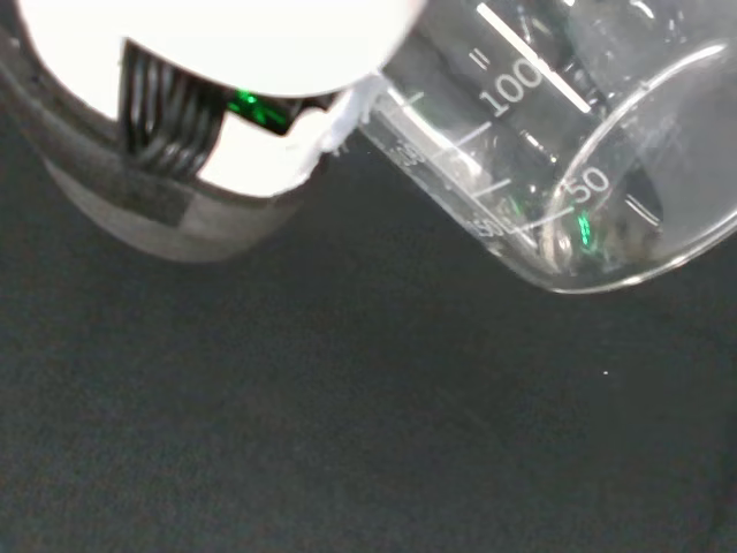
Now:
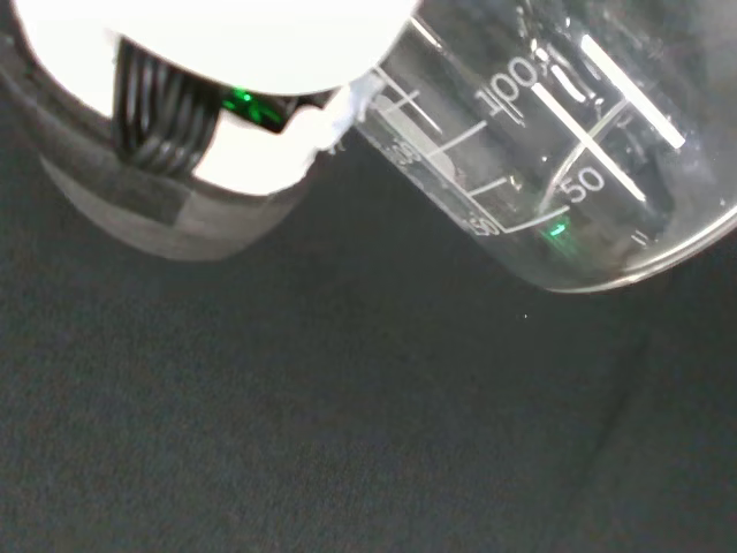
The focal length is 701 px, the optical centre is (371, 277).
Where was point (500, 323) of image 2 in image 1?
[584, 385]
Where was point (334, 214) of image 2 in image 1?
[382, 275]
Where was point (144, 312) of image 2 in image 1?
[191, 387]
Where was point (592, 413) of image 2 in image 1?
[714, 490]
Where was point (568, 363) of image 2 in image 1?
[675, 430]
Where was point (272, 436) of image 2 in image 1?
[329, 519]
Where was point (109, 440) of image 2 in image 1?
[159, 524]
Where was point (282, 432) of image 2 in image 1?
[341, 515]
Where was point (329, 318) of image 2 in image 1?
[385, 386]
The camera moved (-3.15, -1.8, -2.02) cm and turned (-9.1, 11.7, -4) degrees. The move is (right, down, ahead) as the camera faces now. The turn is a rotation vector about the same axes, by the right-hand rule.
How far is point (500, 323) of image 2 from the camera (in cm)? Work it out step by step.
Match in image 1: (584, 385)
Lens distortion: small
Corrected for the turn = (584, 385) rotated by (9.1, -11.7, 4) degrees = (429, 280)
Parallax in x = 429 - 500 = -71 px
Pixels from centre = 429 - 371 = 58 px
Depth = (focal length × move right - pixels from centre × move ahead) / parallax = (701 × (-3.15) - 58 × (-2.02)) / (-71) = (-2208.15 - (-117.16)) / (-71) = -2090.99 / (-71) = 29.5 cm
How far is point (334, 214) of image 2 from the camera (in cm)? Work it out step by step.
Match in image 1: (382, 275)
Lens distortion: small
Corrected for the turn = (382, 275) rotated by (9.1, -11.7, 4) degrees = (240, 157)
Parallax in x = 240 - 334 = -94 px
Pixels from centre = 240 - 371 = -131 px
Depth = (focal length × move right - pixels from centre × move ahead) / parallax = (701 × (-3.15) - (-131) × (-2.02)) / (-94) = (-2208.15 - 264.62) / (-94) = -2472.77 / (-94) = 26.3 cm
